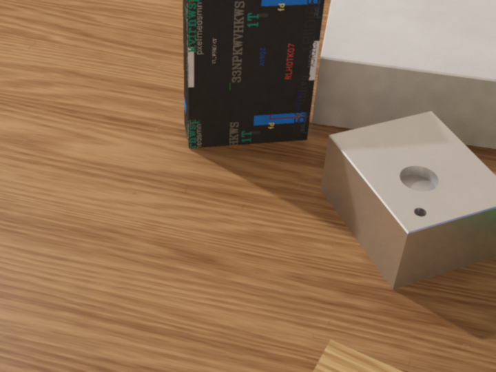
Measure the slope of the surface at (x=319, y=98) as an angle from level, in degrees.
90
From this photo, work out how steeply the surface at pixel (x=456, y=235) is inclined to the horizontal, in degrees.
90
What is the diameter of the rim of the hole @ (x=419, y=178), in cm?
1.7
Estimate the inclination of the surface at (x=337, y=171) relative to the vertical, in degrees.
0
